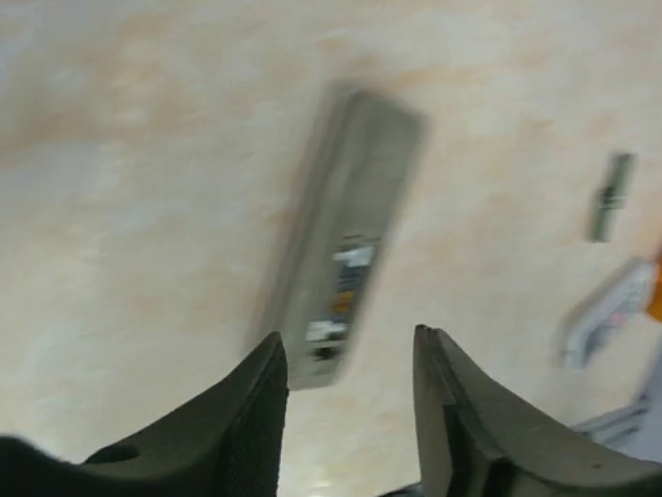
Input: Judge whether the surface at (x=171, y=437) lies more than 10 cm away from the camera.
Output: No.
Input: Depth estimate for the surface at (x=163, y=379), please. [centimetres]
Output: ~23.2 cm.
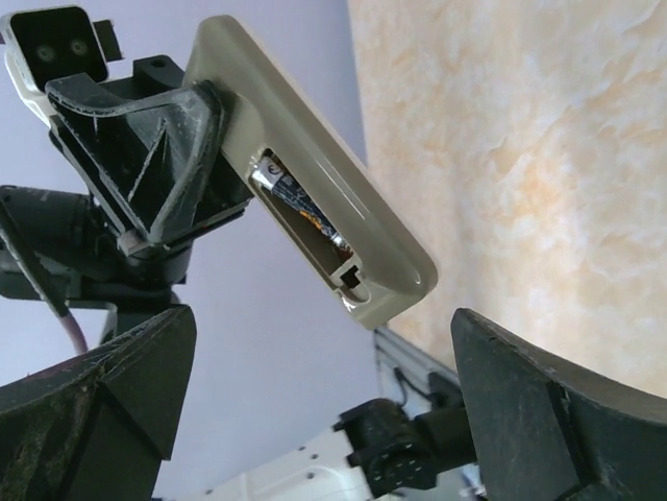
Input: Judge whether the surface at (x=414, y=223) lies more than 90 cm away from the camera.
Output: No.
Input: Depth estimate for the surface at (x=614, y=476), please. [centimetres]
Output: ~6.4 cm.
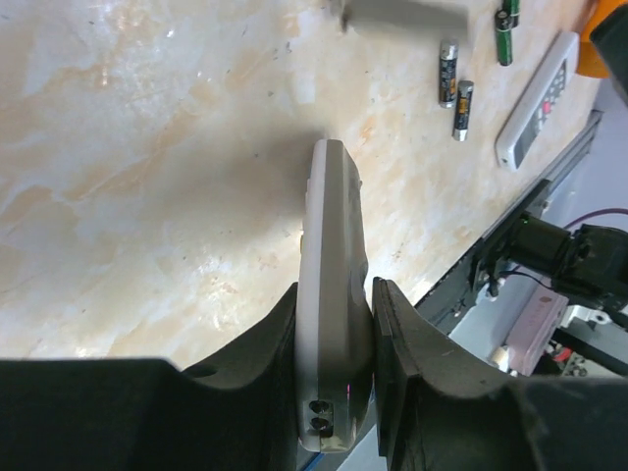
Input: Judge whether the surface at (x=221, y=74) lies more than 11 cm away from the camera.
Output: Yes.
Input: Depth estimate for the surface at (x=9, y=151), please. [centimetres]
Output: ~12.0 cm.
